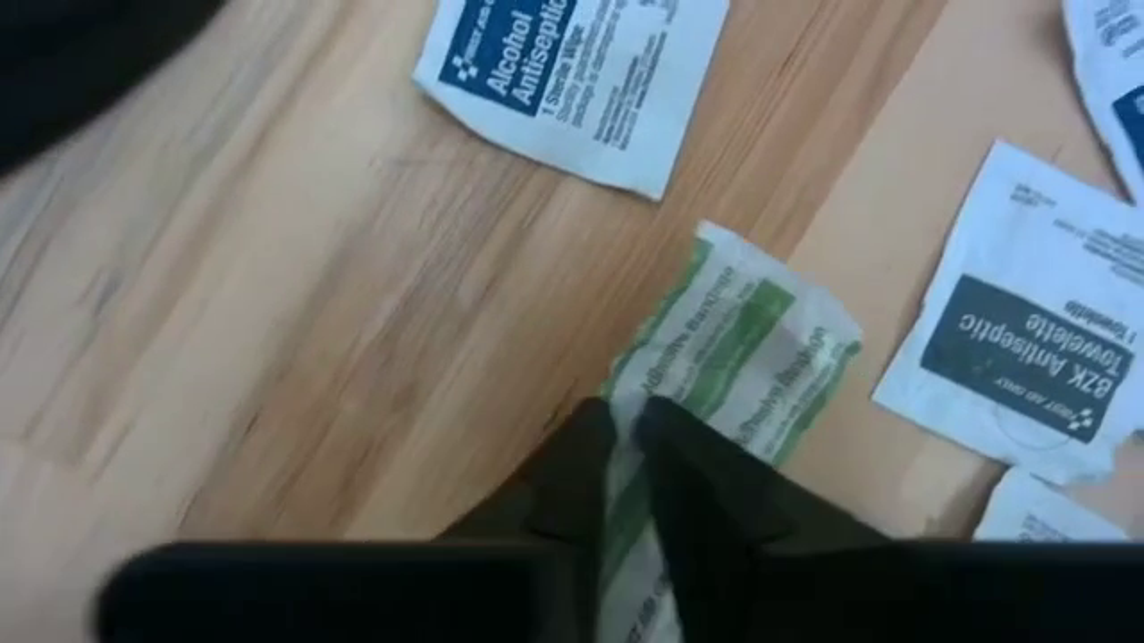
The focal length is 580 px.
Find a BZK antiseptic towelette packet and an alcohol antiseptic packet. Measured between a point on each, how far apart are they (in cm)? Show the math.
BZK antiseptic towelette packet: at (1034, 343), depth ≈ 10.9 cm
Alcohol antiseptic packet: at (572, 72), depth ≈ 10.3 cm
Gap in the image plane ≈ 10.1 cm
Depth gap = 10.9 − 10.3 = 0.6 cm
Distance = √(gap in the image plane² + depth gap²) = √(10.1² + 0.6²) = 10.1 cm
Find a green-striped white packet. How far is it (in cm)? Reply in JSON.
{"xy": [726, 358], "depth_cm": 10.7}
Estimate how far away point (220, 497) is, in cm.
10.6
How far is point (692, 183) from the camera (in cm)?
10.5
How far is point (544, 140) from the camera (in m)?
0.104
